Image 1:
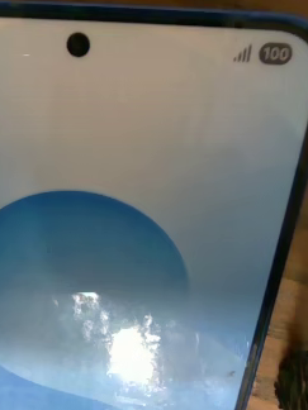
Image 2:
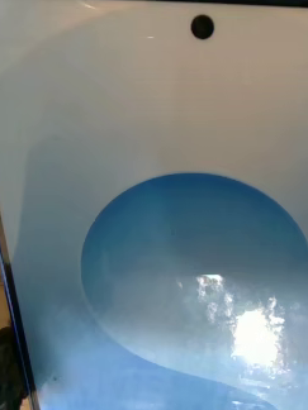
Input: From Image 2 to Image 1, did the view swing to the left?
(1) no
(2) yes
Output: (1)
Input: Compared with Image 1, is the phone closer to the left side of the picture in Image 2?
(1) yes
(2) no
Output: (2)
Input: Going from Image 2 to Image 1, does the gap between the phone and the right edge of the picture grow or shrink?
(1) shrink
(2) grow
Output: (2)
